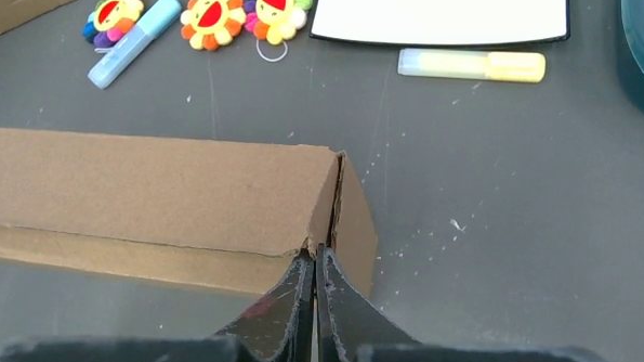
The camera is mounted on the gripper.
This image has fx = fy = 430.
Q1. I need to know which of the box located at 202,212 and the blue marker located at 161,14 is closer to the gripper fingertips. Tell me briefly.
A1. closer: the box

Q2. I need to know which of the yellow marker located at 513,66 and the orange-and-yellow flower toy located at 212,20 is closer to the gripper fingertips. Tell me briefly.
A2. closer: the yellow marker

